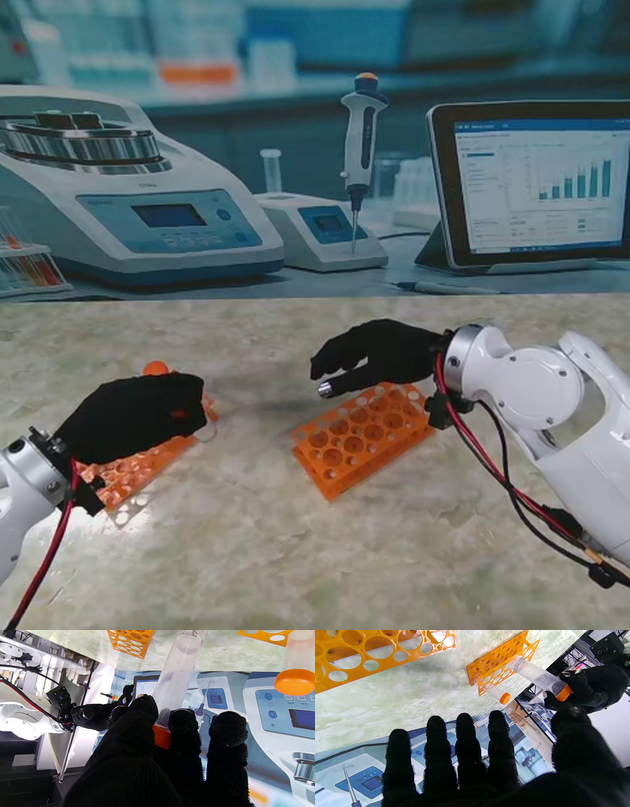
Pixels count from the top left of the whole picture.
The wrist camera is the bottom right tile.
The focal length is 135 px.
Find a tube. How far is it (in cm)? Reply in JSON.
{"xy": [538, 675], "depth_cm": 24.1}
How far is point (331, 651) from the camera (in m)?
0.166
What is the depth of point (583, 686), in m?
0.195
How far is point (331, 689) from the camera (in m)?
0.210
